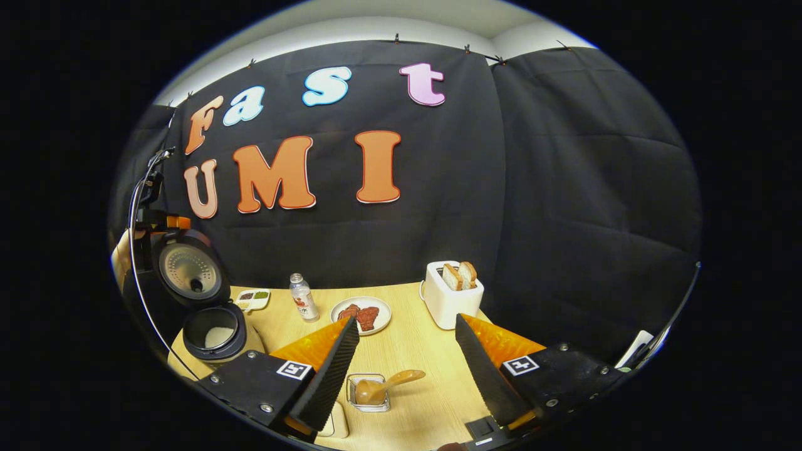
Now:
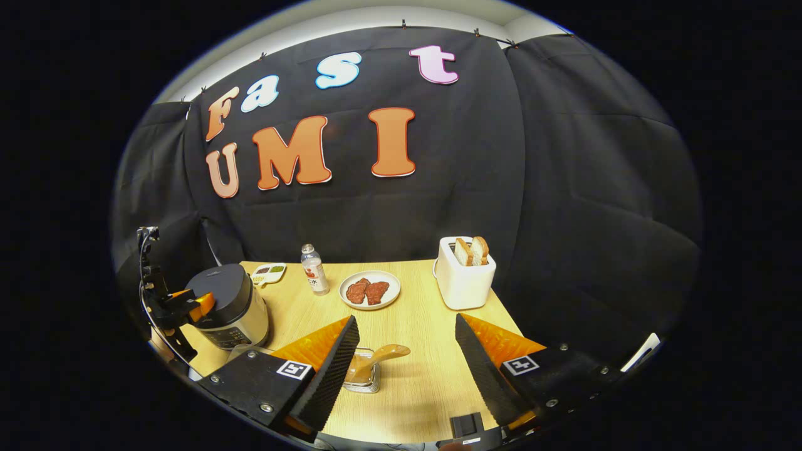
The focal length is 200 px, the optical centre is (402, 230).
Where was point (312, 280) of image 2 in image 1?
[302, 309]
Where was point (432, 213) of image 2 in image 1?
[416, 239]
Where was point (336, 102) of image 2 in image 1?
[322, 121]
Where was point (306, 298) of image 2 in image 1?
[296, 325]
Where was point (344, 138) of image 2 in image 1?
[329, 162]
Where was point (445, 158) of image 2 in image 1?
[429, 183]
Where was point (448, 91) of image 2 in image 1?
[434, 113]
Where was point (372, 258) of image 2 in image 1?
[359, 284]
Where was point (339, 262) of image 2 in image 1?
[326, 288]
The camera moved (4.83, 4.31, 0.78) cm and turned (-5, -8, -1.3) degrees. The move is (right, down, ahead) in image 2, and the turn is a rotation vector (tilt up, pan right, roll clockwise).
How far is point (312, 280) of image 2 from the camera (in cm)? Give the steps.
Match in image 1: (302, 309)
Lens distortion: too large to triangulate
Depth by eye ≈ 58.0 cm
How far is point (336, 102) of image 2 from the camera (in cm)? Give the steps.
Match in image 1: (322, 121)
Lens distortion: too large to triangulate
Depth by eye ≈ 57.9 cm
